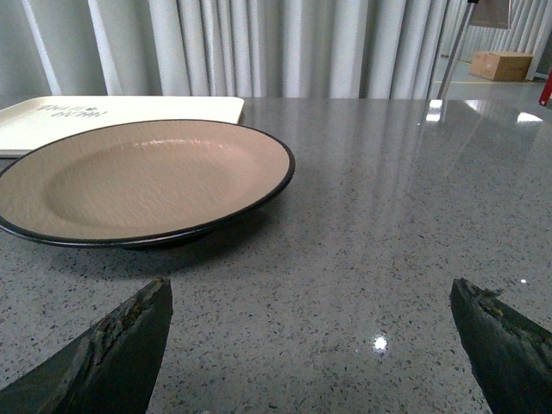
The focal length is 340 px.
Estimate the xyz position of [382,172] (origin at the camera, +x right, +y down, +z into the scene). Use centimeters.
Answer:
(11.7, -4.2, 37.9)

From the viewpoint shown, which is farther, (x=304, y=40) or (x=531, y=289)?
(x=304, y=40)

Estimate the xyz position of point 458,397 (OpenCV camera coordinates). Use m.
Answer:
(0.084, 0.086, 0.156)

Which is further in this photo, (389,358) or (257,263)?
(257,263)

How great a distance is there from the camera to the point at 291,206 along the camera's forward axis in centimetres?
30.9

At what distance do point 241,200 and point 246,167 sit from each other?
7.4 centimetres

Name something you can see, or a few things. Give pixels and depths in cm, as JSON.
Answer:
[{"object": "plate", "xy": [147, 172], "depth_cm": 32.1}]

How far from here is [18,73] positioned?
70.1cm

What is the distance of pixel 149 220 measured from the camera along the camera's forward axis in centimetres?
26.0

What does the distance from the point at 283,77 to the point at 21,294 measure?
0.610 m

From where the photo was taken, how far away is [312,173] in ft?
1.223

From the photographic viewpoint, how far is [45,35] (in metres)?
0.631

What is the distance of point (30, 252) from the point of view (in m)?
0.246

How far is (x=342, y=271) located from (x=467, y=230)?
0.123 m

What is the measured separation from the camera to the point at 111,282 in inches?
8.68

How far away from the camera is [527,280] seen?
0.227 m

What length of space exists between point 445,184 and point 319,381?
0.888 feet

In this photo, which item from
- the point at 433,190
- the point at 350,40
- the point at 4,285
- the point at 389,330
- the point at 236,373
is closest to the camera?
the point at 236,373
